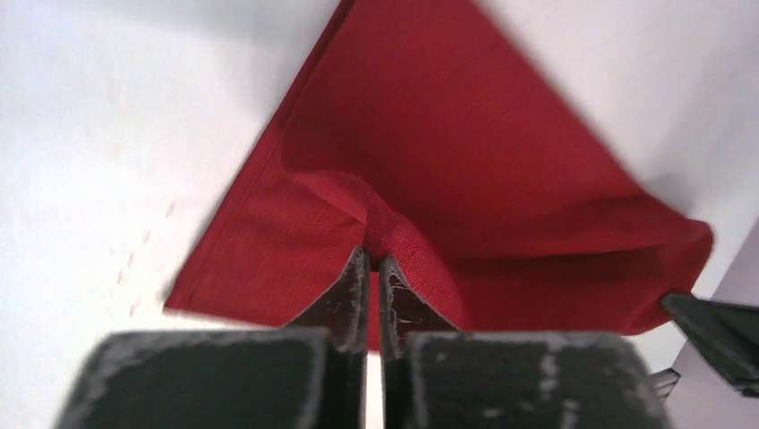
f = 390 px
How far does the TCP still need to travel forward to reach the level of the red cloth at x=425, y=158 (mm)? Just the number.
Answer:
107
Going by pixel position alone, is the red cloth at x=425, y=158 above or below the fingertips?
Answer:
Above.
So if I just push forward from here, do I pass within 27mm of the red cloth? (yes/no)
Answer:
No.
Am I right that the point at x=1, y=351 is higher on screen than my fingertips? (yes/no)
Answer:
No.
